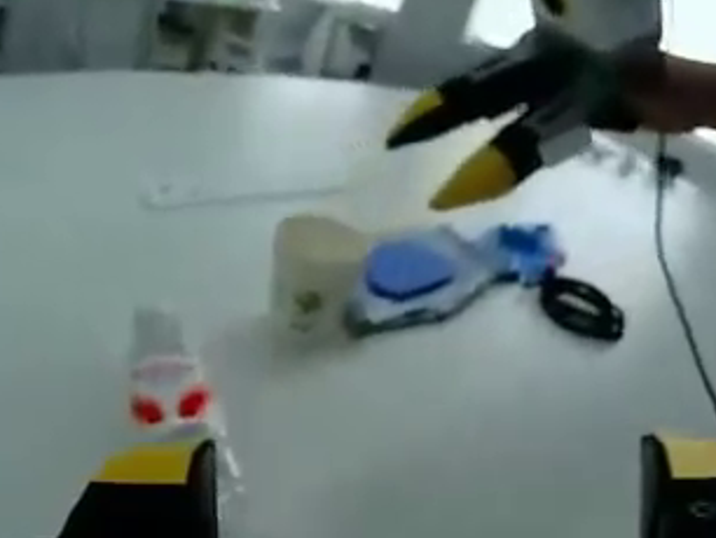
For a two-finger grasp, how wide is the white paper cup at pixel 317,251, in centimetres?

5.8 cm

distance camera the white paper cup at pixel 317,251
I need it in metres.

0.342 m

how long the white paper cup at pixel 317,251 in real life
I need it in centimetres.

9.7 cm

